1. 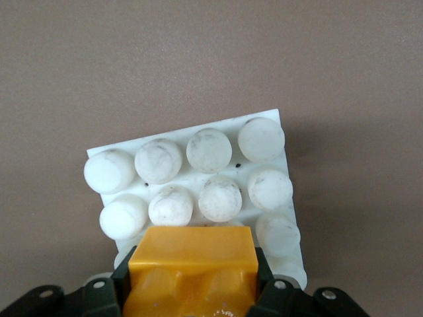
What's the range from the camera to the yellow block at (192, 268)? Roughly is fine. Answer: 12 centimeters
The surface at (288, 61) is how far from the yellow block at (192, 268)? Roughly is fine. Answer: 13 centimeters
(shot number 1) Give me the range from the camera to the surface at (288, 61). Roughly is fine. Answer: 16 centimeters
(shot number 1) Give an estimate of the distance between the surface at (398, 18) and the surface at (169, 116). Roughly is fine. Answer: 16 centimeters
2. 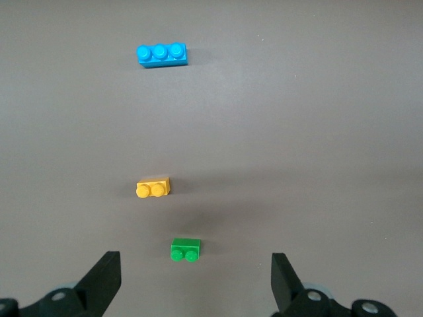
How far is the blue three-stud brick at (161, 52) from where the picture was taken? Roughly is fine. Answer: 50 centimeters
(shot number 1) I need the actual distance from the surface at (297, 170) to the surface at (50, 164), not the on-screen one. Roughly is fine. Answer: 17 centimeters
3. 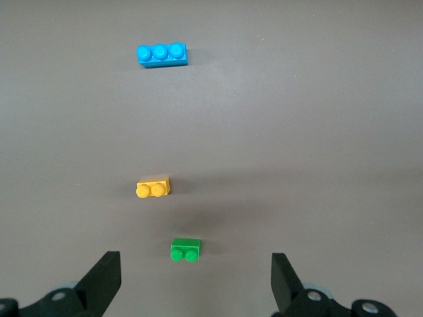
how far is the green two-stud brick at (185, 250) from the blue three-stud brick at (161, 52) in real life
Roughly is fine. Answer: 41 centimeters
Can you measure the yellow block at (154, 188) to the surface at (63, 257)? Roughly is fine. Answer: 30 centimeters
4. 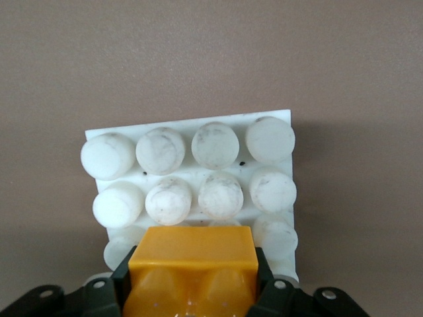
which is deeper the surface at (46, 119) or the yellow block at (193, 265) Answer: The surface at (46, 119)
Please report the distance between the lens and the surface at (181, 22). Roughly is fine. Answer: 15 centimeters
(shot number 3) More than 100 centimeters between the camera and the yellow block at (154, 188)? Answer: No
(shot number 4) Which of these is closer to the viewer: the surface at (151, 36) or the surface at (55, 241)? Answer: The surface at (151, 36)
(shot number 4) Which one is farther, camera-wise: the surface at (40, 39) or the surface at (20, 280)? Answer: The surface at (20, 280)
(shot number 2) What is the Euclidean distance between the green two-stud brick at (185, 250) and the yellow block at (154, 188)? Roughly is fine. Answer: 16 centimeters
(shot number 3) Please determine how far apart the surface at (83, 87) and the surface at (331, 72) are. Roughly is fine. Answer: 53 centimeters
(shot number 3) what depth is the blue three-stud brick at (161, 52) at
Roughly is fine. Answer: 50 centimeters
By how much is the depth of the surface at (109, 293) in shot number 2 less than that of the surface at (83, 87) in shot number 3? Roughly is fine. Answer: 40 centimeters
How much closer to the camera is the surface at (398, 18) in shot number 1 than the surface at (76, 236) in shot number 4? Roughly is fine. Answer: 3 centimeters
